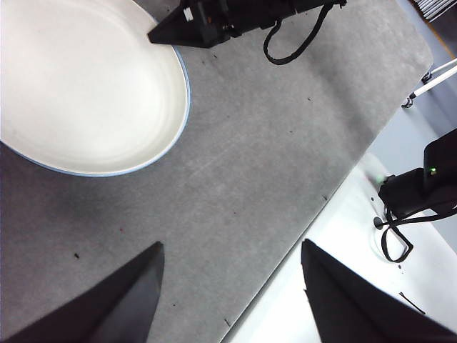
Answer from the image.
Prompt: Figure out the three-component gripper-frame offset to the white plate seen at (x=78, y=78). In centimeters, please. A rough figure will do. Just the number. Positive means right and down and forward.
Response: -15, -5, 21

